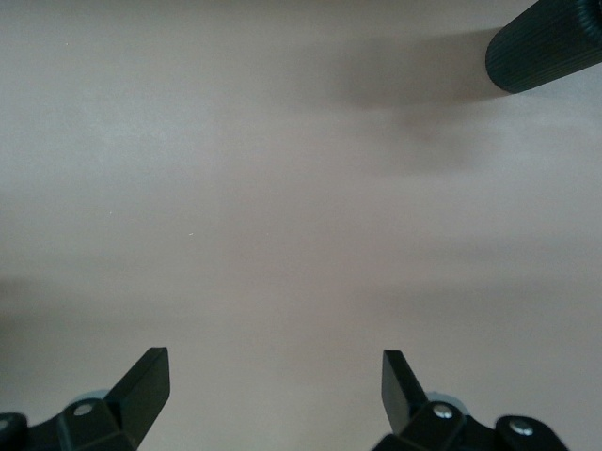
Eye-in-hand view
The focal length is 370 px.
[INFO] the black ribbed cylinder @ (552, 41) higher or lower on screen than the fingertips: higher
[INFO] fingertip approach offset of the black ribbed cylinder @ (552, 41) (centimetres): 24.2
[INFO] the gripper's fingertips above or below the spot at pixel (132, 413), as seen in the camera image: above
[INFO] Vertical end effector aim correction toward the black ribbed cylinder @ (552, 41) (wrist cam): up
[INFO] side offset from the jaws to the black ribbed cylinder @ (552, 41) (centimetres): 27.6 right
